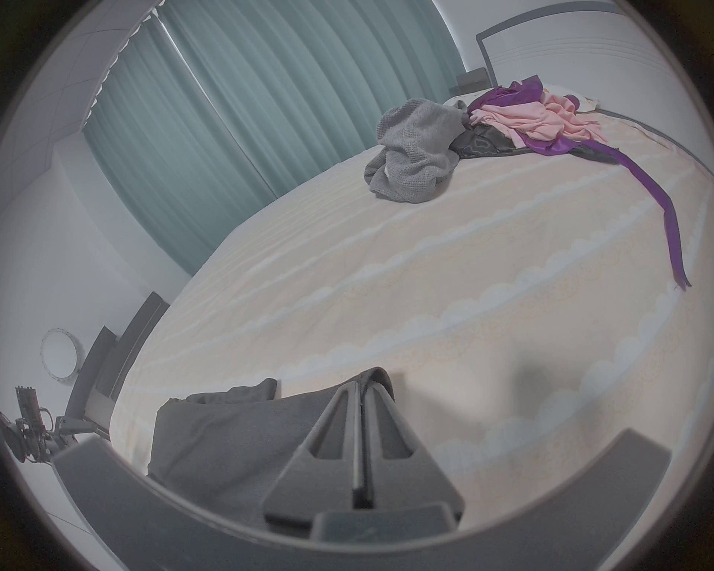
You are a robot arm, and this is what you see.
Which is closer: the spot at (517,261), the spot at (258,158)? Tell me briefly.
Looks like the spot at (517,261).

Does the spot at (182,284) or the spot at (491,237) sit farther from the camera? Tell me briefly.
That's the spot at (182,284).

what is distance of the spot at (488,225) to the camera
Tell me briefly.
I'd estimate 0.151 m.

